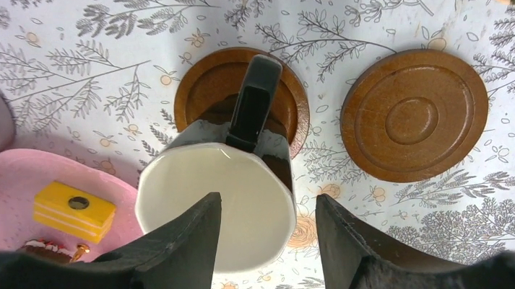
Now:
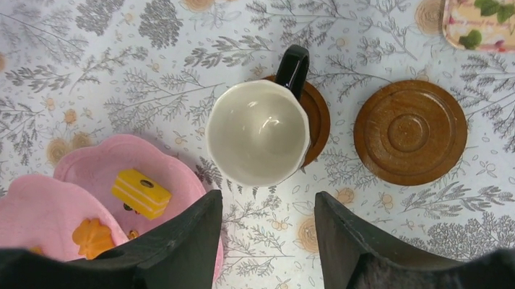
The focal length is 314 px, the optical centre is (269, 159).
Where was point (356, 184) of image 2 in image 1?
[343, 179]
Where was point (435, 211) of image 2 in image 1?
[432, 200]
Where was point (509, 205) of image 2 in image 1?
[514, 190]
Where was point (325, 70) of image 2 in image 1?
[298, 36]
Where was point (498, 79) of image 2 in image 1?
out of view
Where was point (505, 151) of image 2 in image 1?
out of view
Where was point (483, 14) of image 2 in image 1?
out of view
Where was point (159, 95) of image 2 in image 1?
[56, 82]
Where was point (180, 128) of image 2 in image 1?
[101, 127]
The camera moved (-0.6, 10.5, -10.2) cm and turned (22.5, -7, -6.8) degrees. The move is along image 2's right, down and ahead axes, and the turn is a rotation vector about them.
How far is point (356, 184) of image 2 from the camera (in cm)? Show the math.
Same point in image 1: (343, 179)
Lens distortion: small
Corrected for the turn = (343, 179) rotated by (-22.5, 7, 6.8) degrees = (386, 330)
Shift in y = 330 - 184 = 146 px
Pixels from centre = 330 - 159 = 171 px
Depth = (focal length * move down - pixels from centre * move ahead) / shift = (314 * 10.5 - 171 * (-10.2)) / 146 = (3297 - (-1744.2)) / 146 = 5041.2 / 146 = 34.5 cm
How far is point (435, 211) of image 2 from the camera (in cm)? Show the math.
Same point in image 1: (432, 200)
Lens distortion: small
Corrected for the turn = (432, 200) rotated by (-22.5, 7, 6.8) degrees = (502, 378)
Shift in y = 378 - 211 = 167 px
Pixels from centre = 378 - 159 = 219 px
Depth = (focal length * move down - pixels from centre * move ahead) / shift = (314 * 10.5 - 219 * (-10.2)) / 167 = (3297 - (-2233.8)) / 167 = 5530.8 / 167 = 33.1 cm
